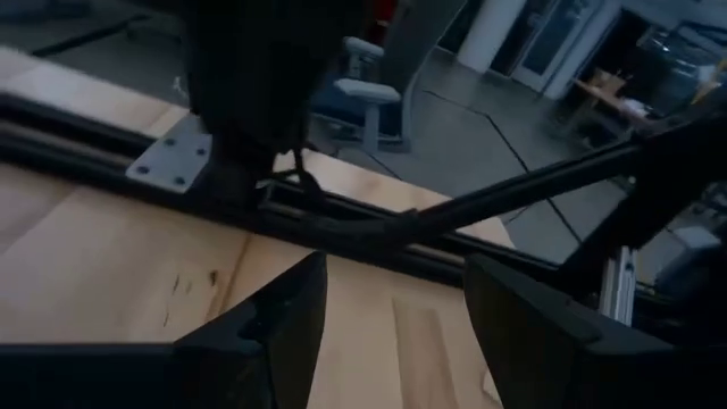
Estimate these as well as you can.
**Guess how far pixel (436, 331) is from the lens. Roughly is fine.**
1 ft

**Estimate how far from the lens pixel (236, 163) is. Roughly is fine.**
1 ft

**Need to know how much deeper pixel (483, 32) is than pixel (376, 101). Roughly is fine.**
12 ft

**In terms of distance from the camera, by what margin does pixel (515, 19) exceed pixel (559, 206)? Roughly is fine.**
6 ft

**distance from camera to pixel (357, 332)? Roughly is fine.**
1 ft

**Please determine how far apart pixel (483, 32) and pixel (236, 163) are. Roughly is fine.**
18 ft

